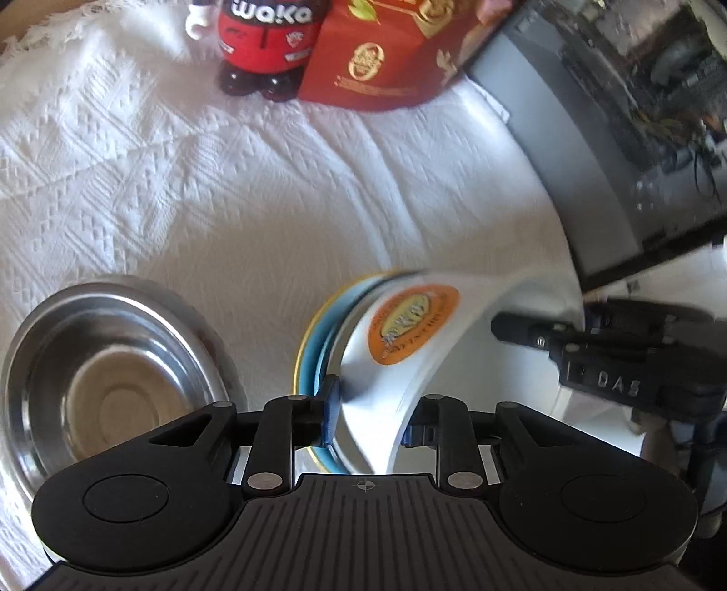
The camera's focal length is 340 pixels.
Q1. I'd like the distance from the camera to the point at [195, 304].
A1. 23.4 centimeters

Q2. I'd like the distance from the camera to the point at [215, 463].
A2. 6.6 centimeters

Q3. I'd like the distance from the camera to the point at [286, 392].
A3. 24.1 centimeters

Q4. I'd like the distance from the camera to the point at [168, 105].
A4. 24.3 centimeters

